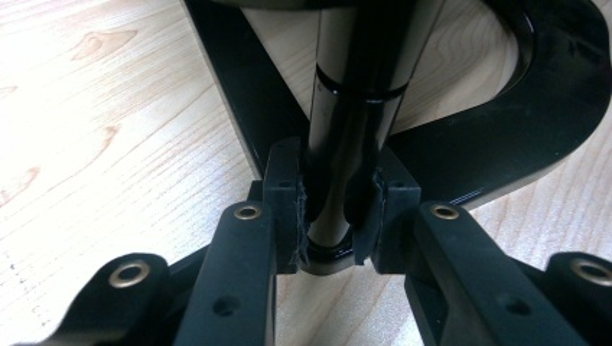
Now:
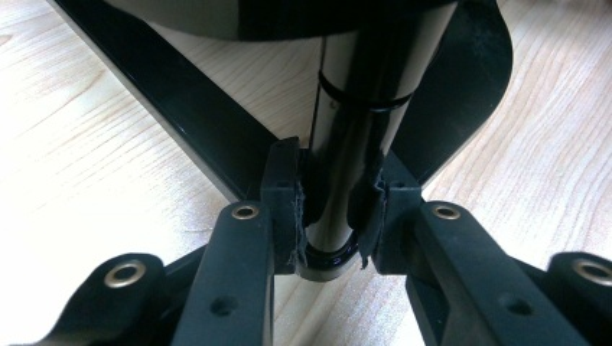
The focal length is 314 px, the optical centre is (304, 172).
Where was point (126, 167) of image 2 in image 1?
hidden
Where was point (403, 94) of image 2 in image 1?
on the gripper
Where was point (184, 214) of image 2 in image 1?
hidden
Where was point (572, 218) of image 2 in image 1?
out of view
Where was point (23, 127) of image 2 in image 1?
[166, 116]
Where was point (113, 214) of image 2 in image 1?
hidden
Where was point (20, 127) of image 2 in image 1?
[163, 116]
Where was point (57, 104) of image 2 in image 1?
[190, 95]
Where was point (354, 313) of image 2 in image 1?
hidden
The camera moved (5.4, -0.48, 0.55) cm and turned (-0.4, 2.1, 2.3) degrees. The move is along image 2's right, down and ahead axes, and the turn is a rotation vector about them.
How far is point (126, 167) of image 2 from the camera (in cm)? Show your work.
Same point in image 1: hidden, so can't triangulate
Depth ≈ 13.1 cm
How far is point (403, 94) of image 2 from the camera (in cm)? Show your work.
Same point in image 1: it moves with the camera, so can't triangulate
Depth ≈ 6.1 cm
